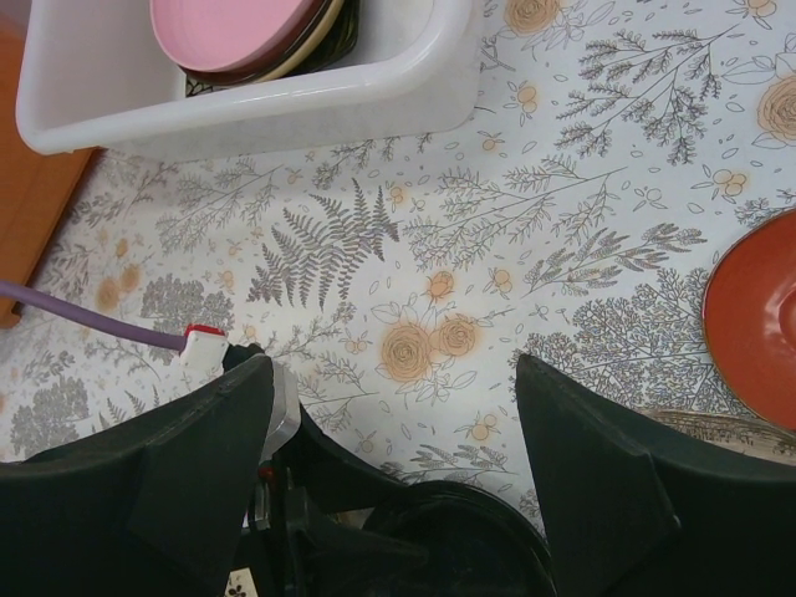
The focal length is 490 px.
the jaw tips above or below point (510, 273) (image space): Below.
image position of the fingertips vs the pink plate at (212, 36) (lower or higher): Lower.
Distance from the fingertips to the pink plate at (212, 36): 402 mm.
